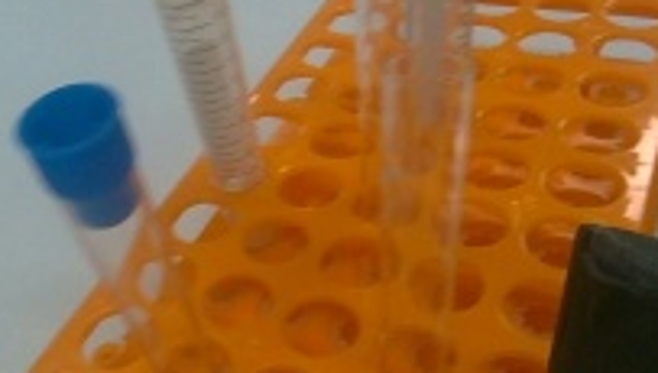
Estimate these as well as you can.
Operator: quick q: the point at [555, 30] farther from cam than the point at [306, 287]?
Robot: Yes
Operator: quick q: the point at [549, 121] farther from cam than the point at [575, 222]?
Robot: Yes
Operator: quick q: the point at [319, 173] farther from cam than the point at [1, 277]?
Robot: No
Operator: Report the depth value at the point at [283, 235]. (in centimetres) Round it.
Robot: 19 cm
